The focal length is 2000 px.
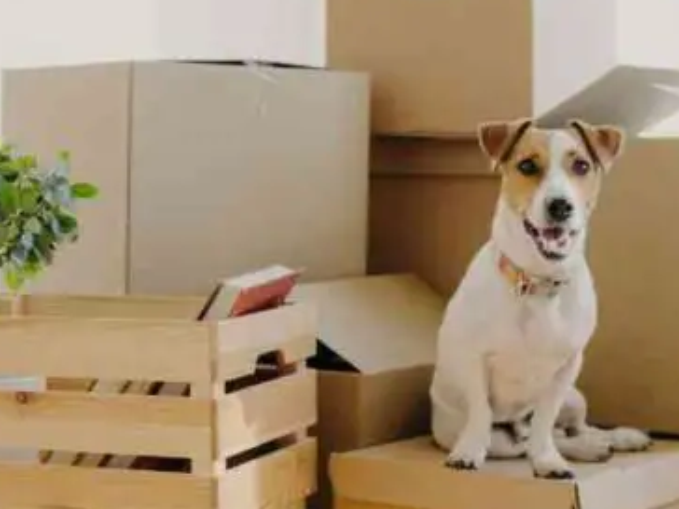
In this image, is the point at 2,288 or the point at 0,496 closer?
the point at 0,496

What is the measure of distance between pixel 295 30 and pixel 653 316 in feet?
8.62

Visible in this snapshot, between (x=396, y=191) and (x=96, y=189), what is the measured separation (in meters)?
0.70

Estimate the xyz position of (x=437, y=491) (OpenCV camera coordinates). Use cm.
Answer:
(11, 27, 232)

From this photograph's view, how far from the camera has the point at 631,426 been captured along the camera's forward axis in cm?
262

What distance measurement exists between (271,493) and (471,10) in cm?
83

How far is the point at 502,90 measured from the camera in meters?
2.77

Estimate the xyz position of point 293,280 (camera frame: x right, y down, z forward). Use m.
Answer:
(-0.05, 0.03, 2.34)

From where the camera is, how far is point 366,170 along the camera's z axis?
2811mm

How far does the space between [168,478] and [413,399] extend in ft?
1.74

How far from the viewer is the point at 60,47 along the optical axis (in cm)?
453

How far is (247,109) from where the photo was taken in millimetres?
2622

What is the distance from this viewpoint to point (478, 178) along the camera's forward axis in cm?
283

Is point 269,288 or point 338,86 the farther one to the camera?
point 338,86

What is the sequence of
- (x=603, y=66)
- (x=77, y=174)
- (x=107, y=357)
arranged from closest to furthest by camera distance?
(x=107, y=357) < (x=77, y=174) < (x=603, y=66)

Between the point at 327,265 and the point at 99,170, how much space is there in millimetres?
379

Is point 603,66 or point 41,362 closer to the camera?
point 41,362

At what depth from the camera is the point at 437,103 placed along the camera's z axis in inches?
111

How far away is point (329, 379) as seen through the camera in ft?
8.17

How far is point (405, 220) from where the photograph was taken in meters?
2.90

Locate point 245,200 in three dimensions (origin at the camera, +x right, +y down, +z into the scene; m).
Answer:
(-0.12, -0.07, 2.63)

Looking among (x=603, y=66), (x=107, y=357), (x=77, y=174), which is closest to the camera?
(x=107, y=357)

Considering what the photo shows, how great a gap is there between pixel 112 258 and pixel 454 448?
0.49 m
